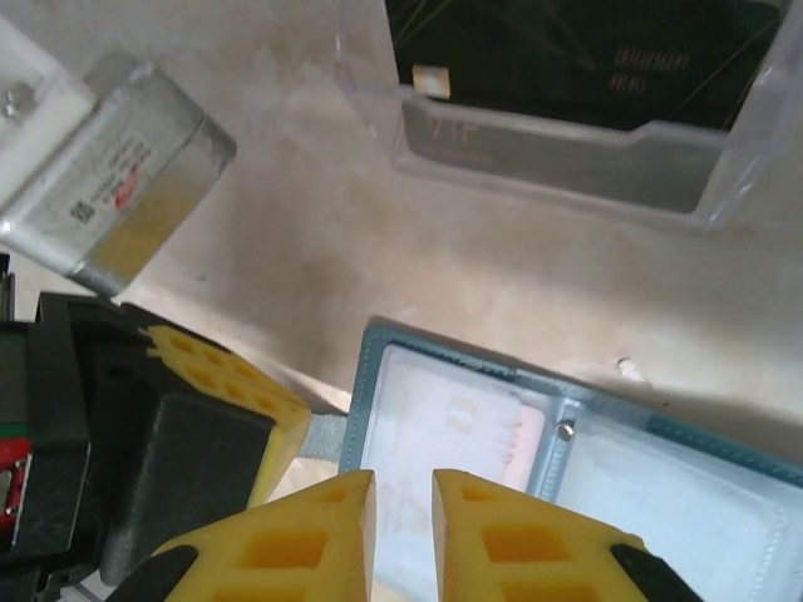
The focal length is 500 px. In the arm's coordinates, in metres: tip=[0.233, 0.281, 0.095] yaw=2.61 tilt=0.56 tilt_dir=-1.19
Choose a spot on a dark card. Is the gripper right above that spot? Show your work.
Dark card: at (577, 44)
Spot straight below the gripper: (507, 388)
Offset right in the image ≈ 0.023 m
Offset up in the image ≈ 0.093 m
Image right, in the arm's axes = (cos(yaw), sin(yaw)) = (cos(2.61), sin(2.61)) = (-0.862, 0.507)
Image up, in the arm's axes = (-sin(yaw), cos(yaw)) = (-0.507, -0.862)
Move = offset right · image right + offset up · image up = 0.023 · (-0.862, 0.507) + 0.093 · (-0.507, -0.862) = (-0.067, -0.069) m
Target = tip + move = (0.233, 0.281) + (-0.067, -0.069) = (0.166, 0.212) m
Length of the move = √((-0.067)² + (-0.069)²) = 0.096 m
Lined up (within 0.02 m)? 0.096 ≥ 0.02, so no
